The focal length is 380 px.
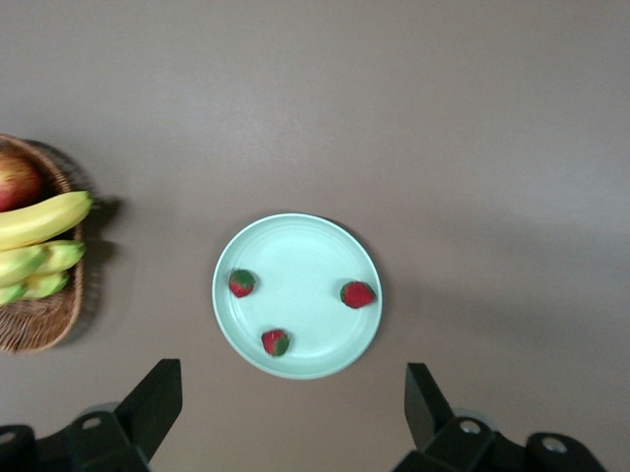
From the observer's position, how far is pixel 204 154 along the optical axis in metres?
0.451

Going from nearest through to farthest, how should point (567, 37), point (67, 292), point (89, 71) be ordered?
point (567, 37), point (89, 71), point (67, 292)

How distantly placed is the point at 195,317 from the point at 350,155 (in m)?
0.281

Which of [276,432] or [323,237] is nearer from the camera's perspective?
[323,237]

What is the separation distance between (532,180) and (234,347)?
1.271 ft

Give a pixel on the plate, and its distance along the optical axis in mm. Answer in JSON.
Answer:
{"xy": [300, 261], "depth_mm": 454}

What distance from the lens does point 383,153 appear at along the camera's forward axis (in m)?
0.425

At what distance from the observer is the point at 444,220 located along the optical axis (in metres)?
0.429

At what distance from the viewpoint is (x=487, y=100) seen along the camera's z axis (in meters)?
0.402

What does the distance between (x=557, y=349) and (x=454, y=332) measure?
118mm

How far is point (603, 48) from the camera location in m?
0.380

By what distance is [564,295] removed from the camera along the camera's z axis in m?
0.427

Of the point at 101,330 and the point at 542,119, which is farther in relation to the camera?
the point at 101,330

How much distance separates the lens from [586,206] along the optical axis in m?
0.408

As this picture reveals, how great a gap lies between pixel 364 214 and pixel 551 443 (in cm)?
35.4

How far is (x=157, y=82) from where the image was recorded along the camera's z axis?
17.40 inches

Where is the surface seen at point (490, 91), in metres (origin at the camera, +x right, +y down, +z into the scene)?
(0.182, -0.157, 0.400)

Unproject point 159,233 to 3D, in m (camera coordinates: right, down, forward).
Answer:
(-0.198, -0.008, 0.476)
